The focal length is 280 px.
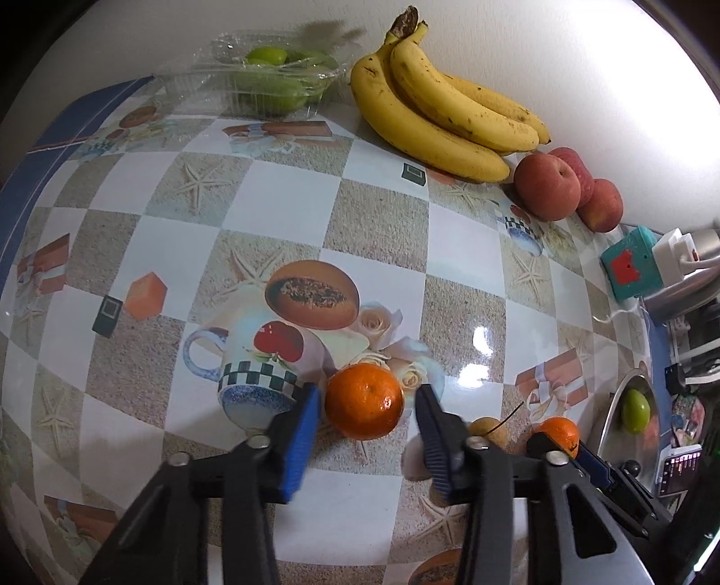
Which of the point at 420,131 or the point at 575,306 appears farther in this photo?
the point at 575,306

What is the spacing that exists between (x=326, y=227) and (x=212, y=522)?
7.36 inches

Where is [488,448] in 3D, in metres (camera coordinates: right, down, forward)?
(0.038, 0.040, 0.072)

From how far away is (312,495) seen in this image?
12.0cm

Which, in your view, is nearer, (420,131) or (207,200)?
(207,200)

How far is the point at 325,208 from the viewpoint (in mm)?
169

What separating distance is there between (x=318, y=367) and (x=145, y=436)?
0.358ft

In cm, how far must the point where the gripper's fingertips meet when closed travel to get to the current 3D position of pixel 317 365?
2.9

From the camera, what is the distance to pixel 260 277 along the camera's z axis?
0.147 meters

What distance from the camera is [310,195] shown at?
0.169 metres

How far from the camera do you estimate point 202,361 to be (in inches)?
4.98

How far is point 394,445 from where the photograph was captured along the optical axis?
13.9cm

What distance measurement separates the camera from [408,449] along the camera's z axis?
140 millimetres

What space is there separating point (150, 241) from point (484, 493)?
20.7cm

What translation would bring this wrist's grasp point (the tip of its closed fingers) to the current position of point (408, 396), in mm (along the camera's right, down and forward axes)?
(25, 10, 19)

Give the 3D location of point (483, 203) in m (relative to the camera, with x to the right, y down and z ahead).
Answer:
(0.105, -0.100, 0.213)

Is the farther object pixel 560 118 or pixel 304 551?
pixel 560 118

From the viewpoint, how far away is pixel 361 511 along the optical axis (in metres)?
0.123

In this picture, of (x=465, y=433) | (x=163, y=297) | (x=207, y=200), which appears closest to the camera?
(x=465, y=433)

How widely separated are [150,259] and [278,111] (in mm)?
164

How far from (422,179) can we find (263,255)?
0.139 m

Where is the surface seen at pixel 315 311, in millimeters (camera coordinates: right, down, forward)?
(-27, -3, 150)

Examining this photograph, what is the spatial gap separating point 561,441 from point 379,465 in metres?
0.121

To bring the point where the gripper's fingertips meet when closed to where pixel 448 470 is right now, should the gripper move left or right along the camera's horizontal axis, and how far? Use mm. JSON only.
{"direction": "right", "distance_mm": 25}

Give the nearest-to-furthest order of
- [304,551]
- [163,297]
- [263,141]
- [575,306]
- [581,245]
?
[304,551] < [163,297] < [263,141] < [575,306] < [581,245]

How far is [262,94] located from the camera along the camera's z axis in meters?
0.164

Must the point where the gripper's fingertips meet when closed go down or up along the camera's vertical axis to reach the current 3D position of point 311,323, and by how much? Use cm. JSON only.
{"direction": "up", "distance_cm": 3.1}
